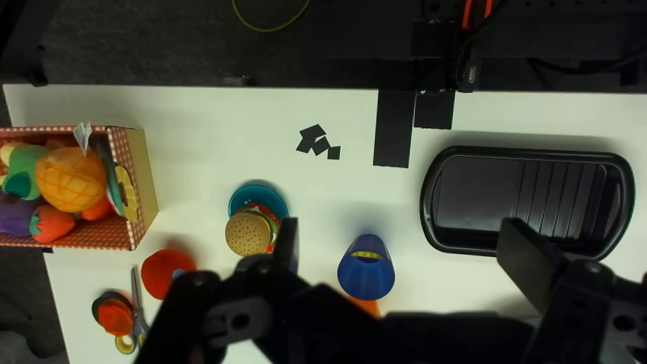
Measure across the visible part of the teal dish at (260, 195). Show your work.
True span ≈ 9.2 cm
Edge pixels: (230, 198), (286, 205)
Span in pixels = sqrt((286 - 230)^2 + (205 - 198)^2) = 56 px
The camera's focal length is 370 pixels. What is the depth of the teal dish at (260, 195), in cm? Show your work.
Depth = focal length * true span / span in pixels = 370 * 9.2 / 56 = 60.8 cm
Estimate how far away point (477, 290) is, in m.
0.567
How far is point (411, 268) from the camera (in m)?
0.576
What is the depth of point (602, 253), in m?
0.492
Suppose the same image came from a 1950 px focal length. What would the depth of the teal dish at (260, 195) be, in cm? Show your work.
Depth = focal length * true span / span in pixels = 1950 * 9.2 / 56 = 320.4 cm
